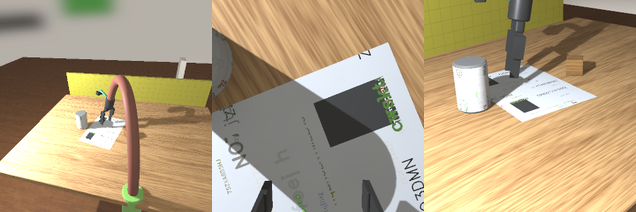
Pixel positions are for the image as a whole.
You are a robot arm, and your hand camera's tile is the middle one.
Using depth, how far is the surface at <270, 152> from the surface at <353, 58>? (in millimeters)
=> 112
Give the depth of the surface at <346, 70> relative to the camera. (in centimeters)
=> 20.6
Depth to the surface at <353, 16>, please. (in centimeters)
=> 20.7
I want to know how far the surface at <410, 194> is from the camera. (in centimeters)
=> 19.9
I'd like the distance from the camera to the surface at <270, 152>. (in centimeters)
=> 21.0
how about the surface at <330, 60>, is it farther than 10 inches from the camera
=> no
